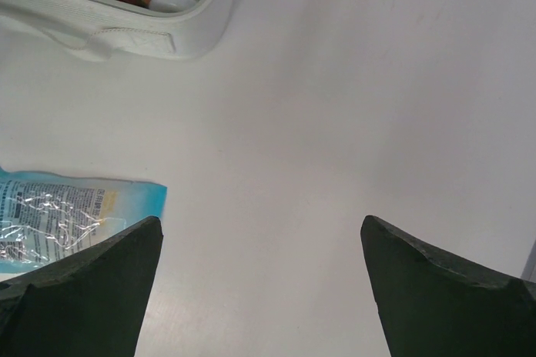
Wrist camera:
[request] Do I correct left or right to get aligned with the small teal packet?
A. right B. left
[reply] B
[request] For this image, determine the depth of the small teal packet.
A. 27.0 cm B. 13.4 cm
[reply] A
